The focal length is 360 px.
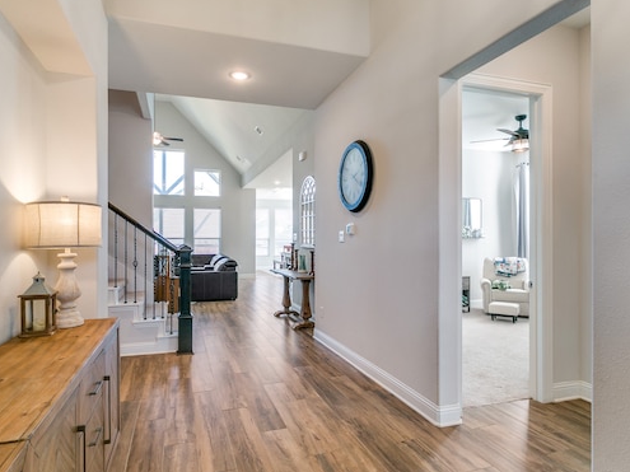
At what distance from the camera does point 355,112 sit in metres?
3.44

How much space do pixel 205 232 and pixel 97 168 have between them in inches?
360

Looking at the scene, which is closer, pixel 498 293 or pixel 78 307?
pixel 78 307

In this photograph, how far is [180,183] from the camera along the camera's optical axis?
35.3 ft

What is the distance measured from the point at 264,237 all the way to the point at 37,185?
11.5 meters

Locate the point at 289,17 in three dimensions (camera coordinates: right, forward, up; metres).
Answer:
(-0.21, 2.86, 1.73)

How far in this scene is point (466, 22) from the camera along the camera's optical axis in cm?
217

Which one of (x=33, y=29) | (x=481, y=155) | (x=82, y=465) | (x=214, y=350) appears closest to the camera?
(x=82, y=465)

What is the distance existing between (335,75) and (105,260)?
2.62m

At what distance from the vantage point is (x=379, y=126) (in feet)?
9.99

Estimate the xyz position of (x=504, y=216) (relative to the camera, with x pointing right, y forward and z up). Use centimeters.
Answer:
(359, 705, 36)

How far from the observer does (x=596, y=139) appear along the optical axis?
150cm

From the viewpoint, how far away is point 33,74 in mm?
1908

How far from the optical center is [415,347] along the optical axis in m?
2.59

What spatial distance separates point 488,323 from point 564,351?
100 inches

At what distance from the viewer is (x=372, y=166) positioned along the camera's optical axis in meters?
3.15

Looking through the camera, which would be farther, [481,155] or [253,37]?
[481,155]

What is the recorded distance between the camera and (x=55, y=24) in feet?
5.41

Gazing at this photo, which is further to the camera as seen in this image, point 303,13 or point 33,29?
point 303,13

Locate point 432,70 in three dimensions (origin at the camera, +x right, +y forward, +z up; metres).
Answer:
(0.77, 2.44, 1.09)

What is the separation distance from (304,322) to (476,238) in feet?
12.7

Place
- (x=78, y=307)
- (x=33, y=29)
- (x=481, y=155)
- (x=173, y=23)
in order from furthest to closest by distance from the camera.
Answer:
(x=481, y=155) → (x=173, y=23) → (x=78, y=307) → (x=33, y=29)

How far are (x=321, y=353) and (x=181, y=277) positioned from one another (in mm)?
1714
